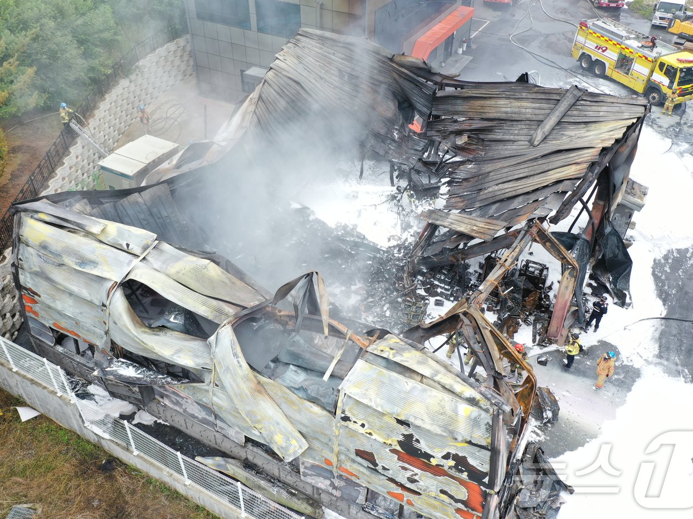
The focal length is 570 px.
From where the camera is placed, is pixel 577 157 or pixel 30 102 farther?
pixel 30 102

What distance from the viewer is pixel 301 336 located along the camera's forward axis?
7.95 m

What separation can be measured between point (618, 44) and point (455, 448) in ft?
66.0

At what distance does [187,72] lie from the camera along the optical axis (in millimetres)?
21524

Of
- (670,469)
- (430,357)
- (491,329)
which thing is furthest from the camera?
(670,469)

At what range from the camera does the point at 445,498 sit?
6.84 metres

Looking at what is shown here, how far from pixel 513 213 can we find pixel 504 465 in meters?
5.28

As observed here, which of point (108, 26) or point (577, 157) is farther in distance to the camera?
point (108, 26)

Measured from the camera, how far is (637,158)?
17.7 m

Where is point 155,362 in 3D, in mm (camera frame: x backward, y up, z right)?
(-8349, -1521, -2800)

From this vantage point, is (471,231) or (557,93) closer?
(471,231)

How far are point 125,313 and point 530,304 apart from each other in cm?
815

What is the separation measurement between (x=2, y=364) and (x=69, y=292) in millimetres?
2620

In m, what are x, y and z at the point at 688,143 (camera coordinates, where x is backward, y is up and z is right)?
(-18.51, 3.76, 11.10)

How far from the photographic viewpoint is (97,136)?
16.5 m

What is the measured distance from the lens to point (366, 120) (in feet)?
44.0

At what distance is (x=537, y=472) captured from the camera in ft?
30.1

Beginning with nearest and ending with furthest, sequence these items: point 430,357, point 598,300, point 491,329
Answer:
point 430,357, point 491,329, point 598,300

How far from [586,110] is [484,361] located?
702cm

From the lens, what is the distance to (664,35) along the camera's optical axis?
25.7m

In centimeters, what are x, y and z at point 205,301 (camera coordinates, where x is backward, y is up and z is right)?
(-789, -58, -195)

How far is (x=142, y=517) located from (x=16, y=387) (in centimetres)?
352

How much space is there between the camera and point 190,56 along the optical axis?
21.5 metres
